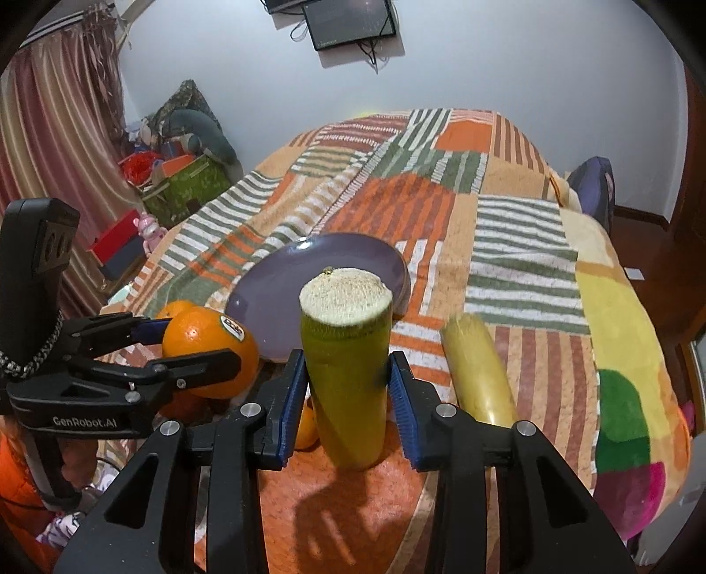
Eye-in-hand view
Q: What's the z-distance of pixel <315, 144> from the camera, in mm? Just the number.
A: 570
Q: Please report the distance between the lens and pixel <154, 312>. Answer in mm. Just the number.
A: 324
Q: Camera distance of pixel <144, 301>, in mm? Just the number.
A: 374
